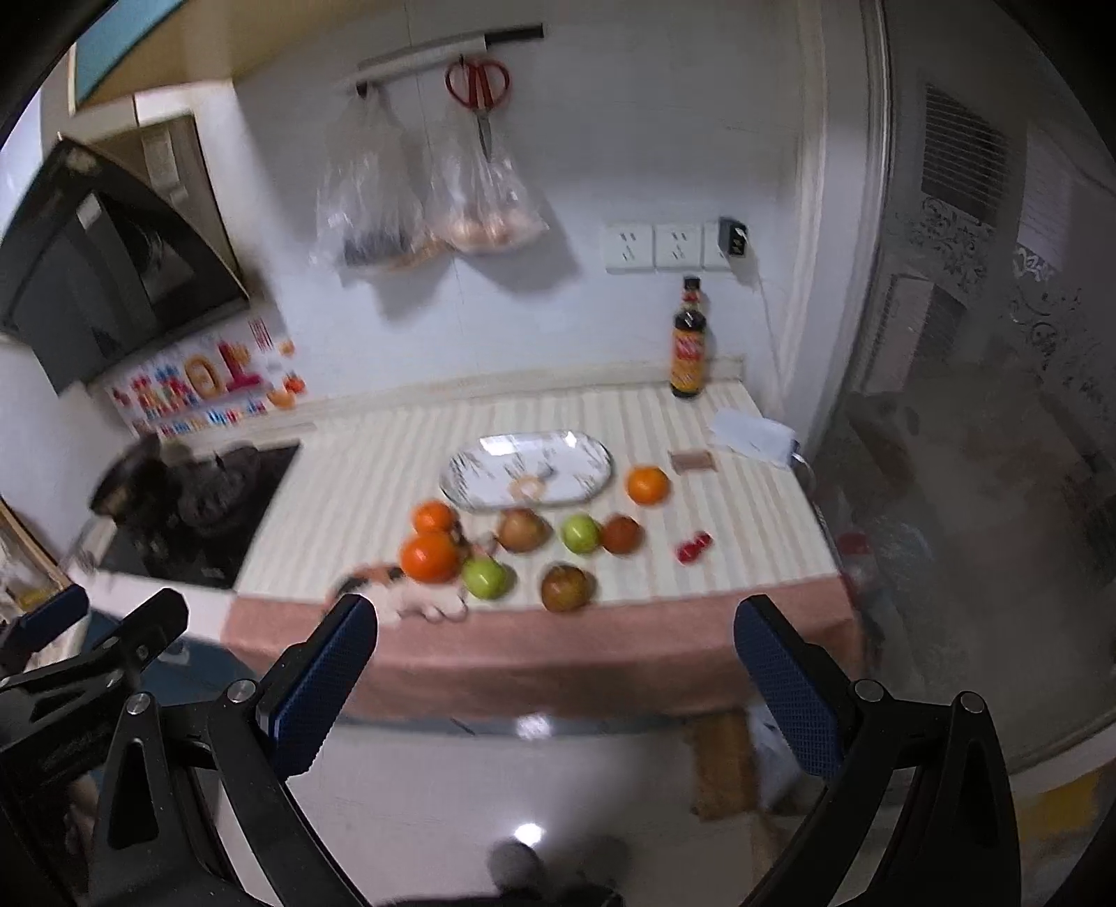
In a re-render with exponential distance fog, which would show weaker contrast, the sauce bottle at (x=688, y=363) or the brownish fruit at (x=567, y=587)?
The sauce bottle

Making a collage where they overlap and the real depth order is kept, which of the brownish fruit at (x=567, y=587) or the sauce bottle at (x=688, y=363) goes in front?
The brownish fruit

